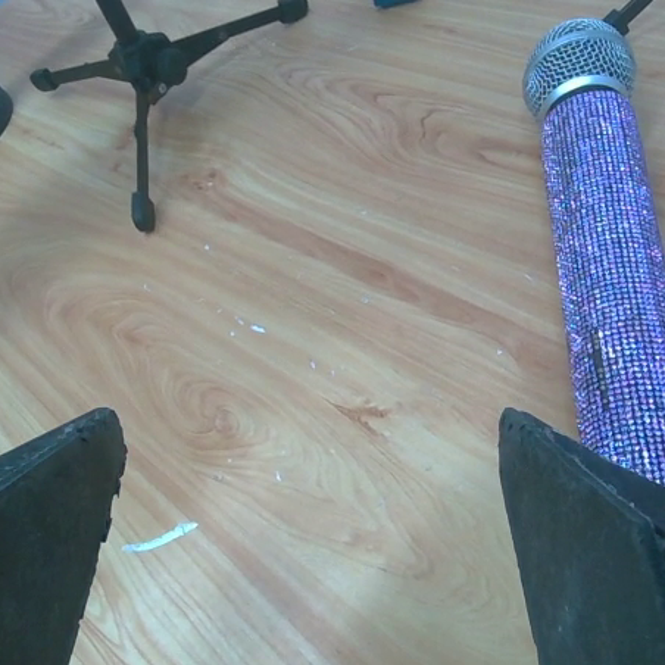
### What side-to-side motion aligns the claw with the purple glitter microphone at column 627, row 361?
About 106 mm right.

### How far forward, along the gripper's axis, is the purple glitter microphone at column 627, row 361 from the tips of the jaws?
The purple glitter microphone at column 627, row 361: 51 mm.

### Please report the distance between the fingertips and the tripod stand at column 146, row 62.
Looks like 329 mm.

